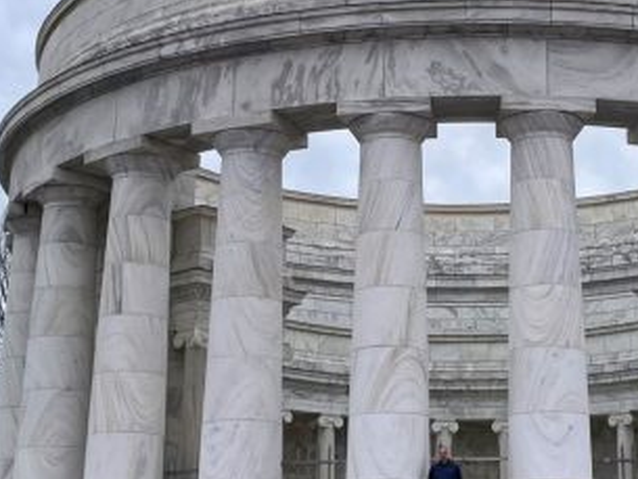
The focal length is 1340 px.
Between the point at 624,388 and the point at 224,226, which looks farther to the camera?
the point at 624,388

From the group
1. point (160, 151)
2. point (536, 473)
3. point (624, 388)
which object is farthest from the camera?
point (624, 388)

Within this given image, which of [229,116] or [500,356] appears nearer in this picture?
[229,116]

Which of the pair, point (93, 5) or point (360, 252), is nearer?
point (360, 252)

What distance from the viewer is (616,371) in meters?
46.3

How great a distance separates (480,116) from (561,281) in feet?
15.1

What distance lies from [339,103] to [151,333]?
23.7ft

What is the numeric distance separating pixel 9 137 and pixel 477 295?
21.4m

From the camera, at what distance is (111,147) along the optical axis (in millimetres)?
33824

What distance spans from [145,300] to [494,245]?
81.9 ft

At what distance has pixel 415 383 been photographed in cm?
2858

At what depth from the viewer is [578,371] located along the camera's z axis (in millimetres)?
28221

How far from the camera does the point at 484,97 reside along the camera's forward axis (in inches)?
1175

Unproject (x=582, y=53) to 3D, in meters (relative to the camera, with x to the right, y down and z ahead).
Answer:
(6.03, -4.27, 30.20)

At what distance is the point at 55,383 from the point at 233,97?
9.10 meters

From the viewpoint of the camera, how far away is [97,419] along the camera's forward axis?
1263 inches

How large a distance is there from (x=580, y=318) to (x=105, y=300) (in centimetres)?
1152

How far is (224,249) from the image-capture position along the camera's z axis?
3085cm

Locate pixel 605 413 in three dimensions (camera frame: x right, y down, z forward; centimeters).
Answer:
(994, 603, 4588)

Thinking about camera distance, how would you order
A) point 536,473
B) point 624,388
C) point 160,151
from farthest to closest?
point 624,388, point 160,151, point 536,473

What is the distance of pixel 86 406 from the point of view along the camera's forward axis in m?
36.3

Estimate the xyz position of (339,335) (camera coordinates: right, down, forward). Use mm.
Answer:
(848, 3748, 52564)

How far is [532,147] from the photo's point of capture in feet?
97.2
